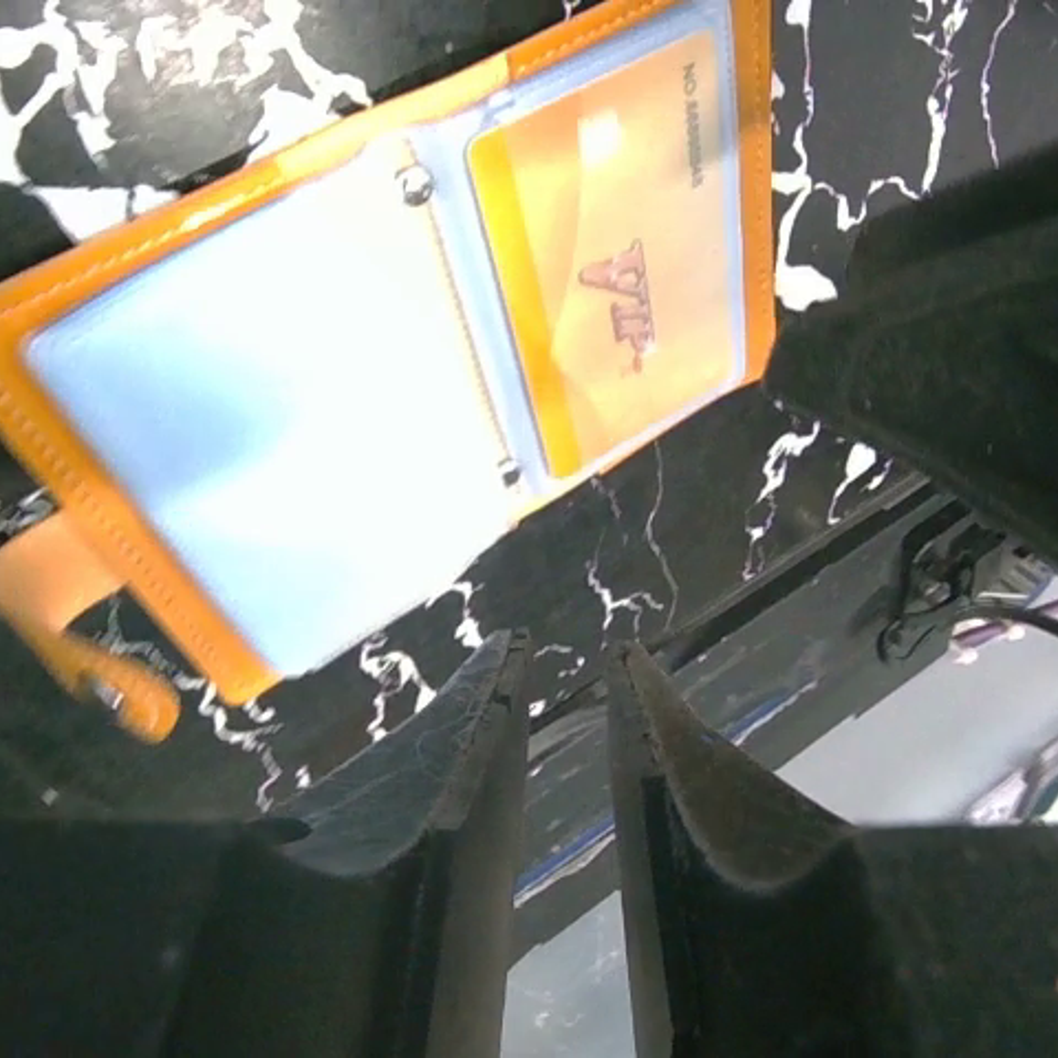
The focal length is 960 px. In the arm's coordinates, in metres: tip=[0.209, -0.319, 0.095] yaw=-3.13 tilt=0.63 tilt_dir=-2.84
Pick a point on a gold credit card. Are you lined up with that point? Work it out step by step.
Gold credit card: pixel (598, 175)
Going straight down, the gripper lands at: (375, 448)
Error right in the image ~ 0.051 m
Error up in the image ~ 0.045 m
Image right, in the arm's axes = (cos(yaw), sin(yaw)) = (cos(-3.13), sin(-3.13)) = (-1.000, -0.012)
Image up, in the arm's axes = (-sin(yaw), cos(yaw)) = (0.012, -1.000)
Move = error right * image right + error up * image up = 0.051 * (-1.000, -0.012) + 0.045 * (0.012, -1.000) = (-0.050, -0.046) m
New position = tip + move = (0.209, -0.319) + (-0.050, -0.046) = (0.159, -0.365) m
Distance to move = sqrt((-0.050)**2 + (-0.046)**2) = 0.068 m
Lined up (within 0.02 m)? 0.068 >= 0.02, so no
